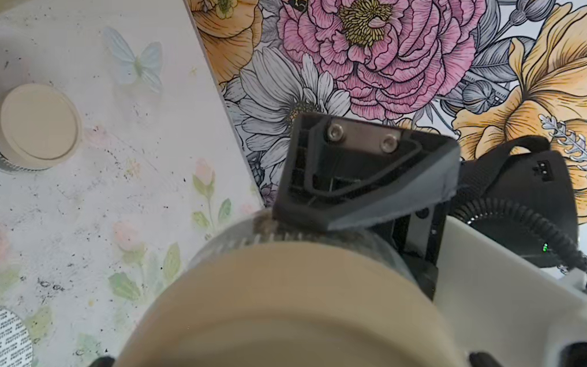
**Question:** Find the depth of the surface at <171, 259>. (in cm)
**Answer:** About 58.4 cm.

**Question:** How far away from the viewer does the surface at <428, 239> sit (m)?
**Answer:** It's roughly 0.173 m from the lens.

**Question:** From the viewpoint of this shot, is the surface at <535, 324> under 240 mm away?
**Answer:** yes

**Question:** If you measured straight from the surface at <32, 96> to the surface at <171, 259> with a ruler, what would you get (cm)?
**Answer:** It's about 28.7 cm.

